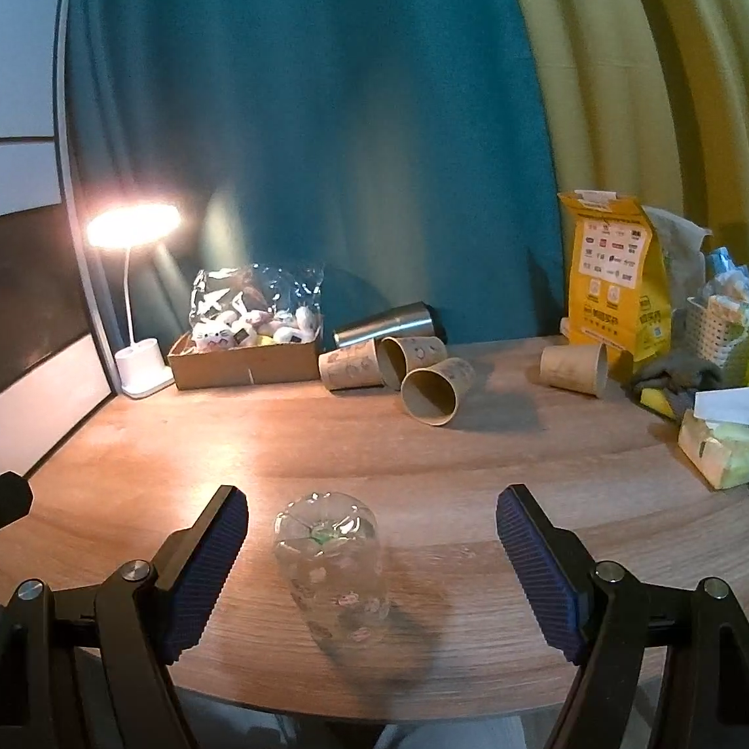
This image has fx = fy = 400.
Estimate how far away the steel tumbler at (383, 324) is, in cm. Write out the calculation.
Physical size ≈ 15.8 cm
Edges: (339, 330), (438, 318)
Apparent size = √((438 − 339)² + (330 − 318)²) = 100 px
Distance from the camera = focal length × physical size / apparent size = 400 × 15.8 / 100 = 63.2 cm
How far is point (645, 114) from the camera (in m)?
0.462
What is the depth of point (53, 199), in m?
0.480
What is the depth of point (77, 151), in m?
0.493
